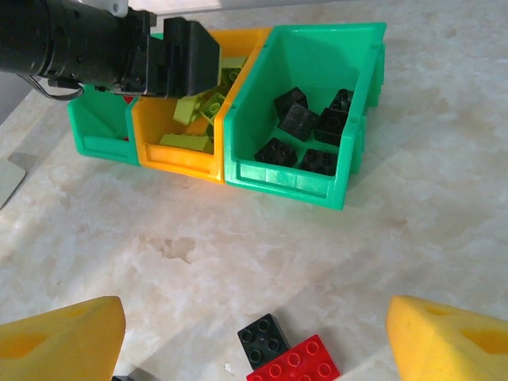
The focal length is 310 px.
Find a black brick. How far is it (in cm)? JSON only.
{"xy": [265, 340], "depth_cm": 24.3}
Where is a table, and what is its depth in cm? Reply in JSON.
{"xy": [397, 238], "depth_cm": 27.2}
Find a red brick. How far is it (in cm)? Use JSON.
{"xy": [300, 363], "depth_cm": 22.7}
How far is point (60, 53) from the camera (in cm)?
20.4
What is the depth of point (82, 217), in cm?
40.3
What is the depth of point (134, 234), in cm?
36.3
